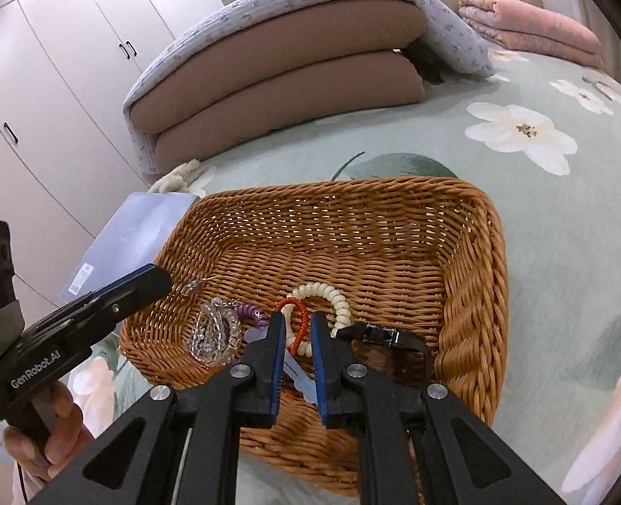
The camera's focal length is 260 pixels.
I need to know which of point (467, 177) and point (222, 393) is farther from the camera. Tell me briefly. Point (467, 177), I'd say.
Does point (116, 176) fall at a range of less than 170 centimeters from the camera? Return a boolean. true
depth from camera for point (324, 347)
Tell me briefly. About 9.5 centimeters.
Say the depth of point (79, 333). Tell me briefly. Looks like 7.9 centimeters.
From point (79, 333), how far is point (203, 148)? Tell me briefly. I get 50.1 centimeters.
How far does the camera sit from point (483, 205)? Tell me briefly. The depth is 13.6 centimeters.
Checking: how far is point (203, 148) from my camera right now? Tell me briefly. That's 49.0 centimeters.
How much distance lies between point (324, 347) and point (483, 205), point to point? Tell me briefly. The distance is about 12.9 centimeters.
